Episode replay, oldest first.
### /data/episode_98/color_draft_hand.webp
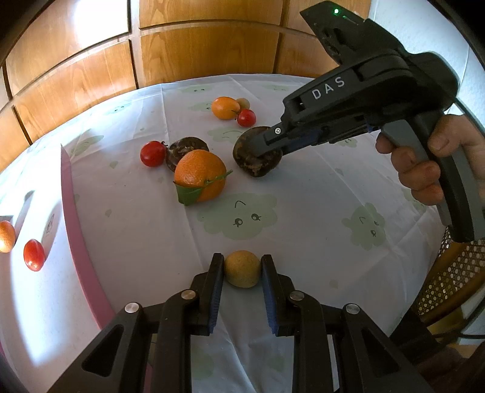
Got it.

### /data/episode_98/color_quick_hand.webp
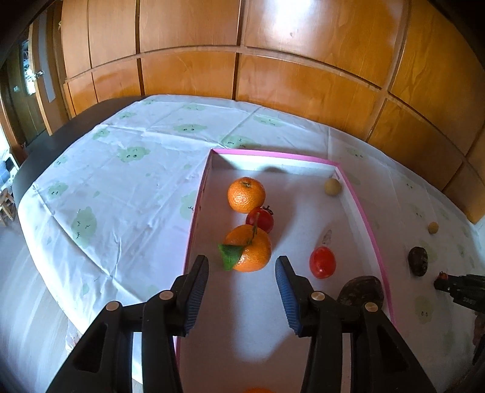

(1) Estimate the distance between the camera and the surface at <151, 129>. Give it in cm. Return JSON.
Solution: {"answer_cm": 31.9}
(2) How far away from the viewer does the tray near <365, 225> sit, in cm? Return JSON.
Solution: {"answer_cm": 17.6}
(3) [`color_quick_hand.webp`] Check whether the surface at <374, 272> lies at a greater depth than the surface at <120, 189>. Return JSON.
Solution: {"answer": false}
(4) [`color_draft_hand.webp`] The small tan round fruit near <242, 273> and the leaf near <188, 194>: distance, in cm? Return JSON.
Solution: {"answer_cm": 6.9}
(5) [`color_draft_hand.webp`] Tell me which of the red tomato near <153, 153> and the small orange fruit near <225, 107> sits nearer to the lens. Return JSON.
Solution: {"answer": "red tomato"}
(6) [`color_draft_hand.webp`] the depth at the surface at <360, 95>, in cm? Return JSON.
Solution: {"answer_cm": 6.4}
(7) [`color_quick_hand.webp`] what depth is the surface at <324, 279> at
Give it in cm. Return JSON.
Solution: {"answer_cm": 16.2}
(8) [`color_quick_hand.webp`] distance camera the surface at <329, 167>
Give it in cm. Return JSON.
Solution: {"answer_cm": 24.0}
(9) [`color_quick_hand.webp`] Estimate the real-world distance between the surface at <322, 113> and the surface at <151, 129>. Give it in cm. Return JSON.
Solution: {"answer_cm": 40.9}
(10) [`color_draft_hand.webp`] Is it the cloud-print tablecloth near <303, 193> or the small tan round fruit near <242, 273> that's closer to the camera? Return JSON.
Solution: {"answer": "small tan round fruit"}
